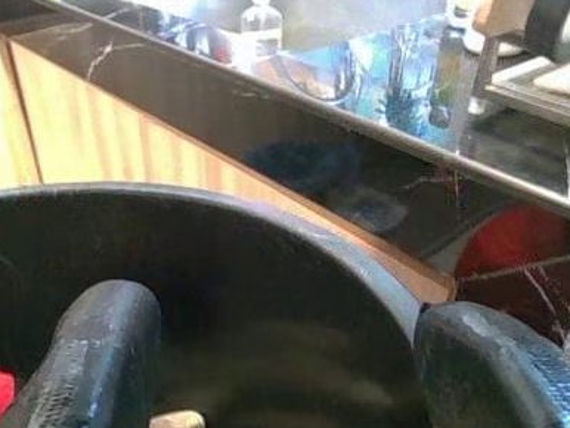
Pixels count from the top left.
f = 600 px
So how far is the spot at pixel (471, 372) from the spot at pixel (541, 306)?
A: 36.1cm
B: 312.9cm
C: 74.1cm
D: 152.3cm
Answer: A: 36.1cm
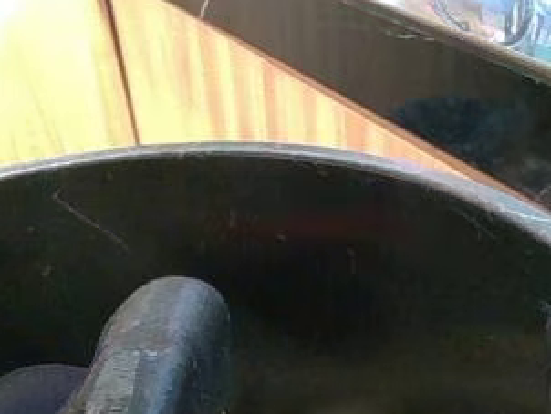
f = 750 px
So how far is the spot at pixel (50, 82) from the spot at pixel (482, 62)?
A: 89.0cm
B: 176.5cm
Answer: A: 89.0cm
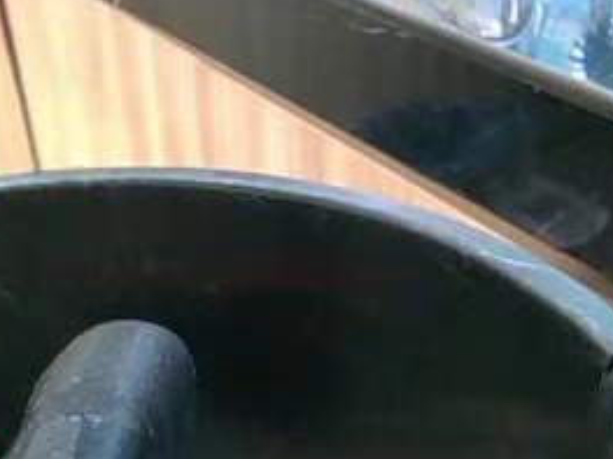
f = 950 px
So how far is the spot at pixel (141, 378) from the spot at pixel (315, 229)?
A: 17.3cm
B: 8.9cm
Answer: A: 17.3cm
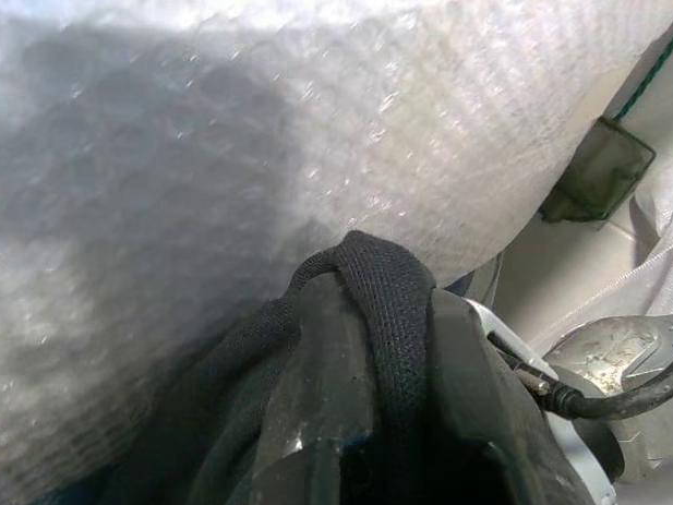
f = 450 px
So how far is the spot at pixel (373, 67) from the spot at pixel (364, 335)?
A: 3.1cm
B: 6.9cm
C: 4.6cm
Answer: B: 6.9cm
